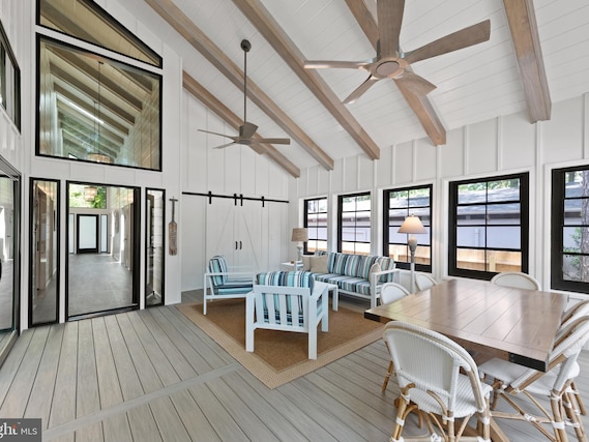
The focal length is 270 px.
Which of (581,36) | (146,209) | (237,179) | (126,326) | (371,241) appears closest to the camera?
(581,36)

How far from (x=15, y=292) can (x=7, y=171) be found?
1.55 m

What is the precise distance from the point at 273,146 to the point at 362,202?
2650 millimetres

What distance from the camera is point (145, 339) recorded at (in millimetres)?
3451

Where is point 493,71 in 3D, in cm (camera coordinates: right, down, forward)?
(254, -190, 339)

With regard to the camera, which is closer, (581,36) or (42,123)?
(581,36)

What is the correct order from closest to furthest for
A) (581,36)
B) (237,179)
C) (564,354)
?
1. (564,354)
2. (581,36)
3. (237,179)

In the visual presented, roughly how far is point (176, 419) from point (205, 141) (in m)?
5.58

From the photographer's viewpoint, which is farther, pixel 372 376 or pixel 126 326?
pixel 126 326

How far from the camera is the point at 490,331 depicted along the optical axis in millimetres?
1706

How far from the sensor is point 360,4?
3024 millimetres

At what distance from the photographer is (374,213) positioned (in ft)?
18.4

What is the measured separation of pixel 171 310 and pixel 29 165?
286 cm

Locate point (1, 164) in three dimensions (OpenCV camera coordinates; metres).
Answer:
(-2.79, -0.54, 2.67)

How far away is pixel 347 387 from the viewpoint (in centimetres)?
242

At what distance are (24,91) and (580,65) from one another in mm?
6762

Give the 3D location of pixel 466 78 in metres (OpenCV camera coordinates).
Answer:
(2.31, -1.91, 3.58)

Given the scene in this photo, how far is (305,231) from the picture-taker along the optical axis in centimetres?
640

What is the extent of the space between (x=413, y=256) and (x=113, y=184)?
505 cm

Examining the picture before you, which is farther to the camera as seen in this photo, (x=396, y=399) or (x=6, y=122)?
(x=6, y=122)

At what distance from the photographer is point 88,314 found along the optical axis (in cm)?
430

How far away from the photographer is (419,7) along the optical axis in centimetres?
300

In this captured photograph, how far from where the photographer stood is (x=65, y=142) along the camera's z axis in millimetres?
4246
